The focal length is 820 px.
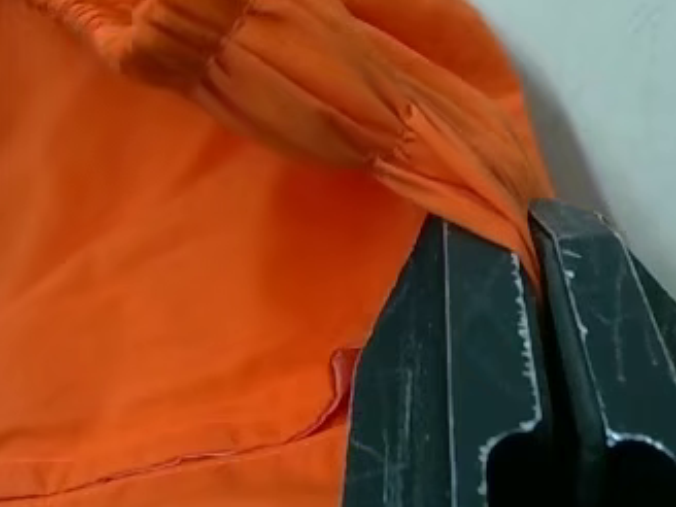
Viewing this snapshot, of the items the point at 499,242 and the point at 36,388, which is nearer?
the point at 499,242

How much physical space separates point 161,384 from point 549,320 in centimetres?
9.1

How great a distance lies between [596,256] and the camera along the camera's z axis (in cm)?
7.0

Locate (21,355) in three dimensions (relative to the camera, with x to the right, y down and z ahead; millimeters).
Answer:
(-58, 18, 162)

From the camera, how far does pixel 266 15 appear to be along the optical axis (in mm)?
82

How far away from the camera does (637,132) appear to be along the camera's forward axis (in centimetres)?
13.7

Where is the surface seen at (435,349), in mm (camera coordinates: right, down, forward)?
(8, 8, 66)

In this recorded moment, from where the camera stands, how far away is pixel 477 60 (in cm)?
12.6

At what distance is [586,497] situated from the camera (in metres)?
0.061

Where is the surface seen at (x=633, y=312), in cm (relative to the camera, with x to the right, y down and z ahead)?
(2.4, 0.5, 6.6)

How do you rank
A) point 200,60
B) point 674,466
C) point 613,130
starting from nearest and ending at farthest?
1. point 674,466
2. point 200,60
3. point 613,130

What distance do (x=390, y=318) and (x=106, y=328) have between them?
0.320 ft

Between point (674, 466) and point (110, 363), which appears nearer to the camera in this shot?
point (674, 466)

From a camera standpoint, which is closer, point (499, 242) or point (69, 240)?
point (499, 242)

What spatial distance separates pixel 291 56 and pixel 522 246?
0.030 meters

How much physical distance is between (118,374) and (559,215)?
0.322 feet

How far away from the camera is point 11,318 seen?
0.166m

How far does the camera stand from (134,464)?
0.144 metres

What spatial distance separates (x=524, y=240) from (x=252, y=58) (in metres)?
0.033

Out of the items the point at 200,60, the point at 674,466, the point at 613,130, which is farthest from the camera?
the point at 613,130

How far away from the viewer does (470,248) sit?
0.073m

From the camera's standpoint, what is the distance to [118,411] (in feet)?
0.490
